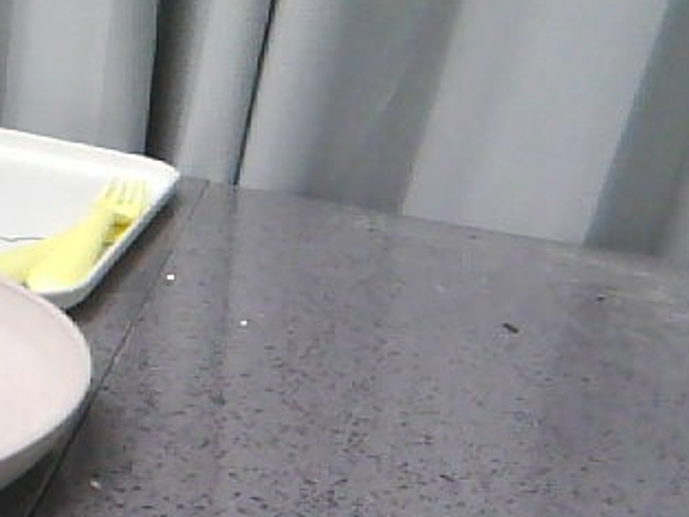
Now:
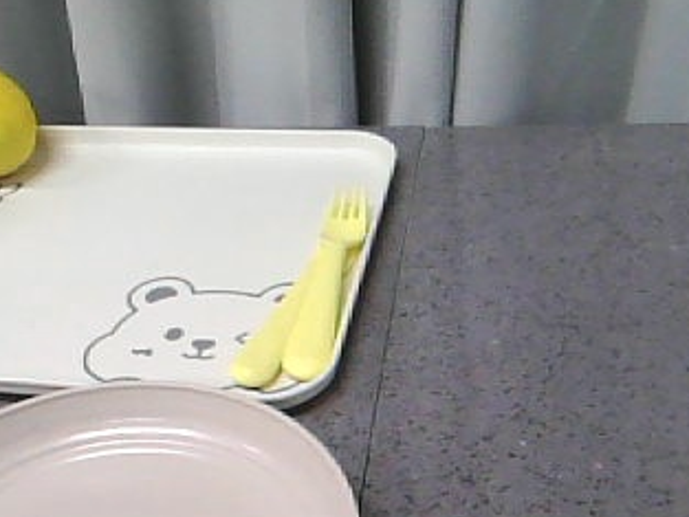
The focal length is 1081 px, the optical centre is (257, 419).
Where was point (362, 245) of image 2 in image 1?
[131, 223]
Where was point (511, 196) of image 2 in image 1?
[288, 233]
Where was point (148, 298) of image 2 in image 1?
out of view
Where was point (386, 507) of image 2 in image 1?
[122, 405]
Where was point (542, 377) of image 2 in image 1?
[306, 344]
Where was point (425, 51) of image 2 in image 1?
[221, 103]
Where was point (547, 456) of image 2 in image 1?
[305, 396]
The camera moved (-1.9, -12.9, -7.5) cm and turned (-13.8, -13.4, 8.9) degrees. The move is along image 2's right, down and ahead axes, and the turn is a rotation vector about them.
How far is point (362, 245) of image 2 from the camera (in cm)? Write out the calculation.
Same point in image 1: (131, 223)
Lens distortion: small
With the camera's turn undone = (131, 223) rotated by (13.8, 13.4, -8.9) degrees = (333, -59)
Shift in y = -59 - 245 = -304 px
Pixels from centre = -59 - 419 = -478 px
Depth = (focal length · move down - pixels from centre · move ahead) / shift = (1081 · (-12.9) - (-478) · (-7.5)) / (-304) = (-13944.9 - 3585) / (-304) = -17529.9 / (-304) = 57.7 cm
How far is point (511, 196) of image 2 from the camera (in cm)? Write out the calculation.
Same point in image 1: (288, 233)
Lens distortion: small
With the camera's turn undone = (288, 233) rotated by (13.8, 13.4, -8.9) degrees = (505, -88)
Shift in y = -88 - 196 = -284 px
Pixels from centre = -88 - 419 = -507 px
Depth = (focal length · move down - pixels from centre · move ahead) / shift = (1081 · (-12.9) - (-507) · (-7.5)) / (-284) = (-13944.9 - 3802.5) / (-284) = -17747.4 / (-284) = 62.5 cm
